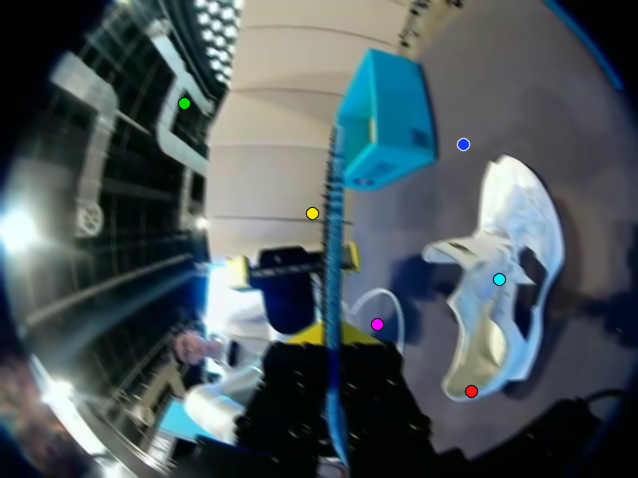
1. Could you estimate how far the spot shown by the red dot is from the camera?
The z-distance from the camera to the spot shown by the red dot is 14.0 cm.
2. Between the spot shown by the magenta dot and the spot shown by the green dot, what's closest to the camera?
In the depth comparison of the spot shown by the magenta dot and the spot shown by the green dot, the closer one is the spot shown by the magenta dot.
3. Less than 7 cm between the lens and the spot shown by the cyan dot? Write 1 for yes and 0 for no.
0
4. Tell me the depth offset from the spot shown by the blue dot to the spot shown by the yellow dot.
With the spot shown by the blue dot set to zero depth, the spot shown by the yellow dot sits at 160.3 cm.
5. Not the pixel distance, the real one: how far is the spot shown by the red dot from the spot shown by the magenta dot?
Measured in 3D, the distance from the spot shown by the red dot to the spot shown by the magenta dot is 50.6 cm.
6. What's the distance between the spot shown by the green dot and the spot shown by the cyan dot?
The 3D distance between the spot shown by the green dot and the spot shown by the cyan dot comes to 655.6 cm.
